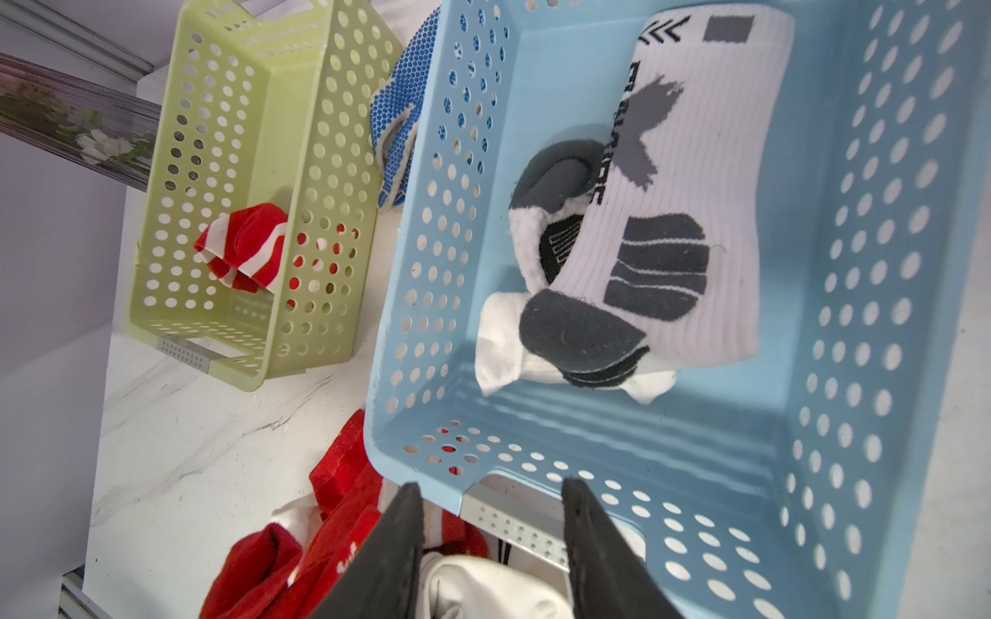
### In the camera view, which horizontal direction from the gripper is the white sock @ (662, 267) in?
right

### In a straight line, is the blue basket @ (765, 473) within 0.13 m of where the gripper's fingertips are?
no

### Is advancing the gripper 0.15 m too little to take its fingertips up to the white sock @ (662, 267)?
no

